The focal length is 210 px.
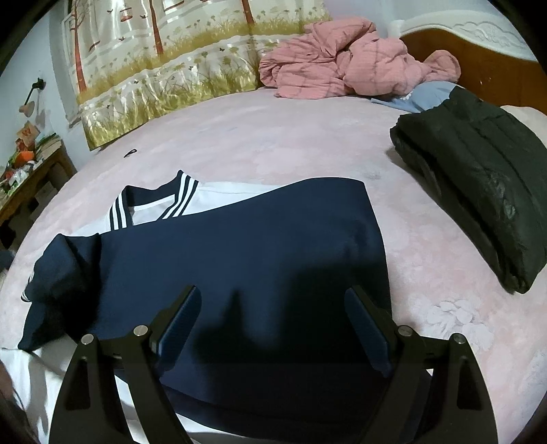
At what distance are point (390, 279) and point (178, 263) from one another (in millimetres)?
188

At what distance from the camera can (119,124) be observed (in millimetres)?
845

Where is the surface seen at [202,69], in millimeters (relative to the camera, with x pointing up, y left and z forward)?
(818, 356, 792)

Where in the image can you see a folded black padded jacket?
(479, 191)

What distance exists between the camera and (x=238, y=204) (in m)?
0.216

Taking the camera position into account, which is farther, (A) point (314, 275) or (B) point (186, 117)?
(B) point (186, 117)

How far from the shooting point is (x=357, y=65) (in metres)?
0.475

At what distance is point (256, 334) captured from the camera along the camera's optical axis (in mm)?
131

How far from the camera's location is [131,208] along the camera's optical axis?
0.963 feet

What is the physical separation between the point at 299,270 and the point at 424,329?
0.108 metres

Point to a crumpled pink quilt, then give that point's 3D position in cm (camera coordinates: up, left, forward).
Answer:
(342, 65), at (58.3, -24.5, 54.1)

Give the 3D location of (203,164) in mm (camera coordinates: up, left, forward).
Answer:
(118, 123, 351)

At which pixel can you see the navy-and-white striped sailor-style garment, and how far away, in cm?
[239, 246], 18.2 cm

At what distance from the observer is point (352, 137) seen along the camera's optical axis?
13.45 inches

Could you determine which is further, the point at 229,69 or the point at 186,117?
the point at 229,69

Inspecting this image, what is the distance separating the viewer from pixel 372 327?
75mm

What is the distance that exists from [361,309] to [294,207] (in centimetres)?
12.1

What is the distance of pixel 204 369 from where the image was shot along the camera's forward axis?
11.5 cm

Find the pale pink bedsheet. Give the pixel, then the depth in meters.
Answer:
[274, 143], 0.361 meters

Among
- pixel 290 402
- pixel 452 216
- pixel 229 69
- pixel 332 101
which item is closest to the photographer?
pixel 290 402

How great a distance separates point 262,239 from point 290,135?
11.10 inches
